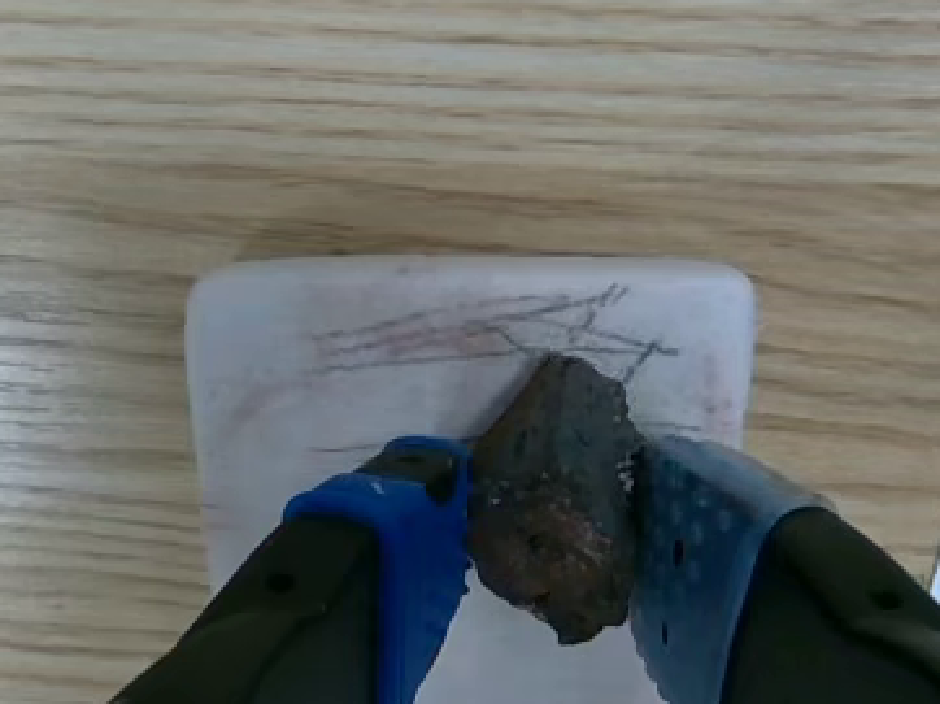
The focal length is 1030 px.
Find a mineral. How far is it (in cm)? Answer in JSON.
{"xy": [554, 497], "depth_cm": 12.4}
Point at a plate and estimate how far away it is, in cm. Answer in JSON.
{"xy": [276, 375], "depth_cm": 11.2}
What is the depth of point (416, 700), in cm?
13.1
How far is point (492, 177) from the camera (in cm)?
11.4
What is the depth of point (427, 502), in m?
0.118
